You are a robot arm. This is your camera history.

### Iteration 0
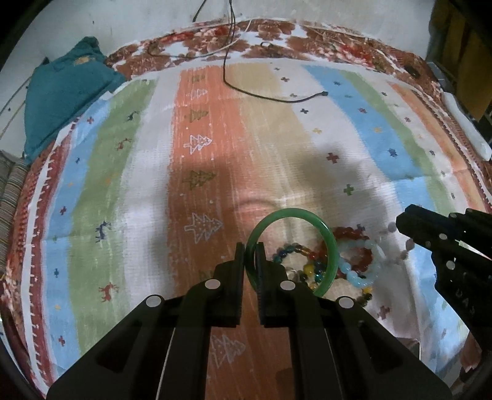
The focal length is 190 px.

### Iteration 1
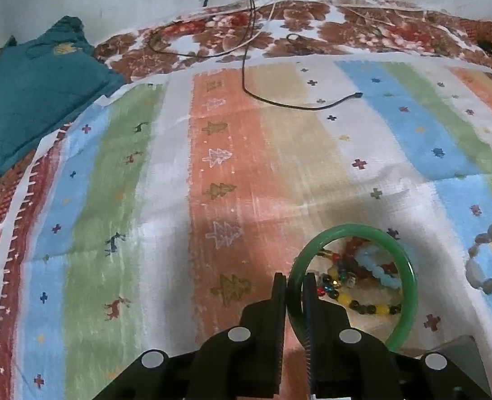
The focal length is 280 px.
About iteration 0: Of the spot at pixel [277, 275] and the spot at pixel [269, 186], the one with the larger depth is the spot at pixel [269, 186].
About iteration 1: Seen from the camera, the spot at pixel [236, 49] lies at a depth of 62.8 centimeters.
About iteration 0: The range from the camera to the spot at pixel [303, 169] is 24.5 centimeters.
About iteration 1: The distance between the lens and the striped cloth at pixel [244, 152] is 39.4 centimeters.
